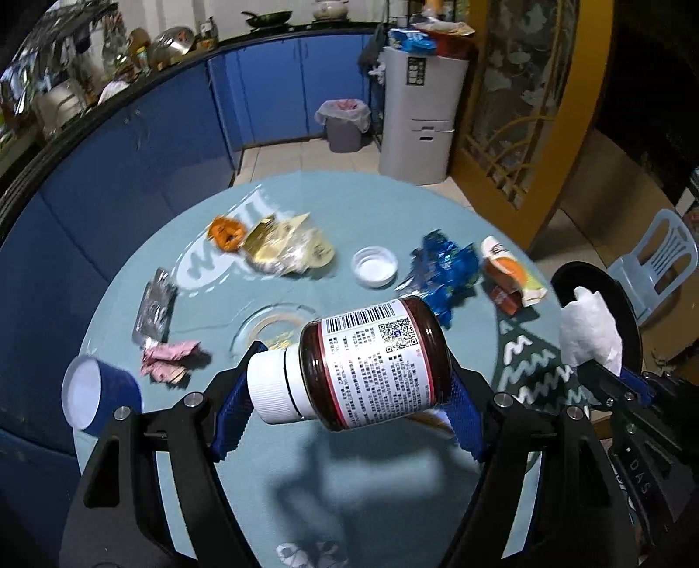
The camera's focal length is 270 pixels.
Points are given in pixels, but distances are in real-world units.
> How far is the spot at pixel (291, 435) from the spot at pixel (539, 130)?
1.050 meters.
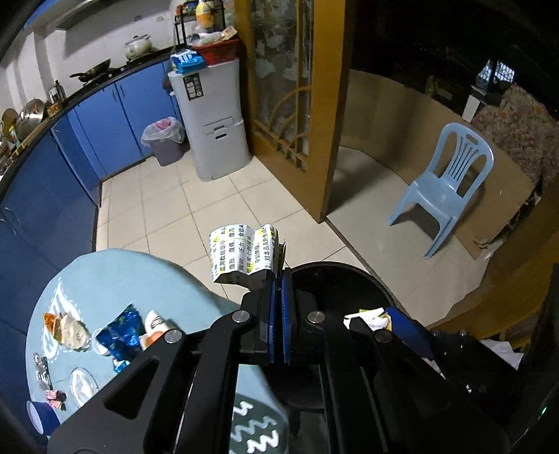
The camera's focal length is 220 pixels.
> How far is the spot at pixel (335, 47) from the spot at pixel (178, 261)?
1.066 meters.
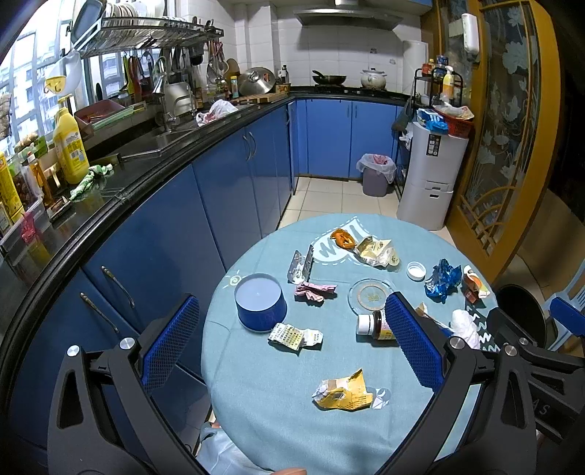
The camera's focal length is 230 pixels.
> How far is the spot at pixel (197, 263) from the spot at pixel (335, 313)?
0.422 meters.
